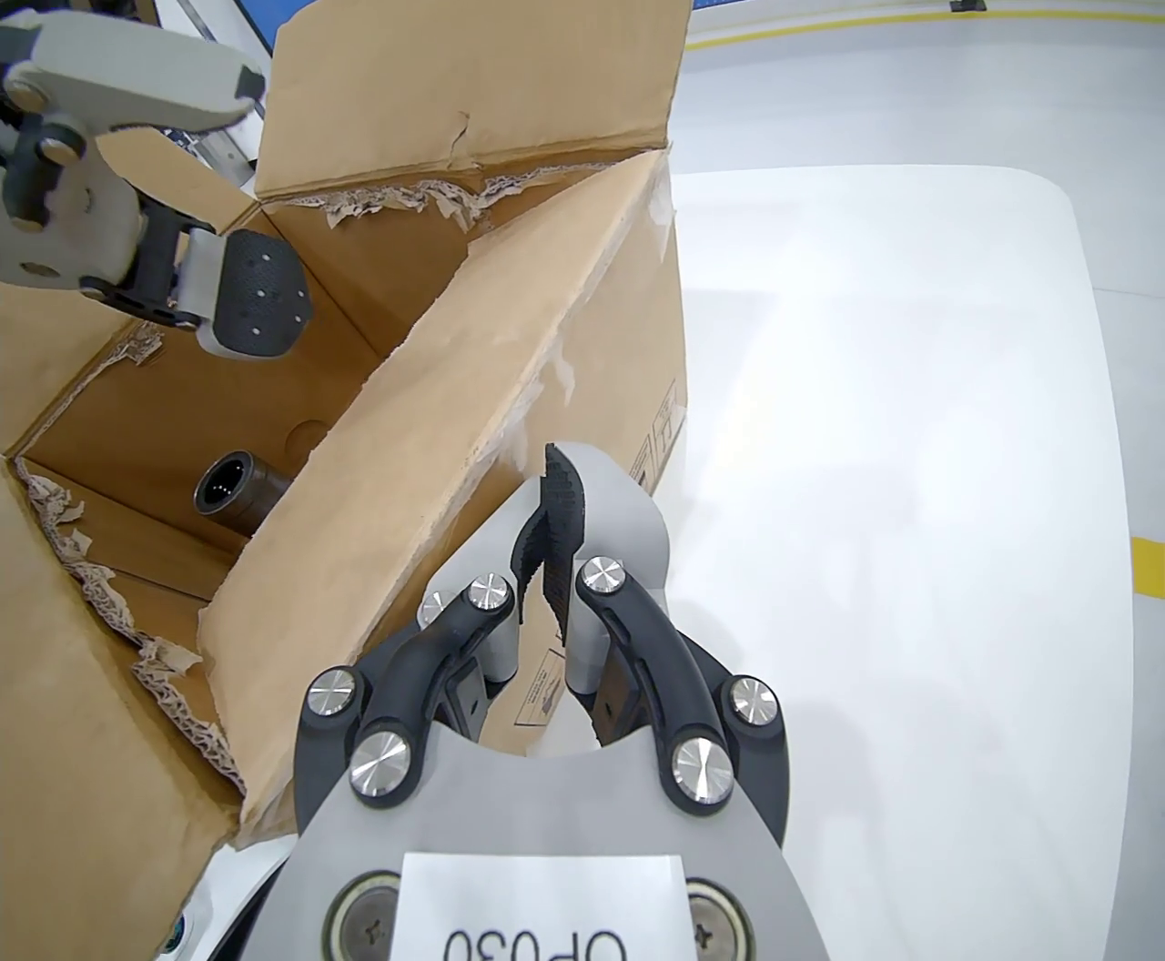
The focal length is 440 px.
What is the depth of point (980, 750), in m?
0.156
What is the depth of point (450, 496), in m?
0.117
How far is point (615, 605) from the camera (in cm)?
7.9
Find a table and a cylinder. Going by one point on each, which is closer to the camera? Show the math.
Table: pixel (866, 363), depth: about 25.9 cm
Cylinder: pixel (227, 488), depth: about 29.3 cm
Comparison: 25.9 < 29.3
Closer: table
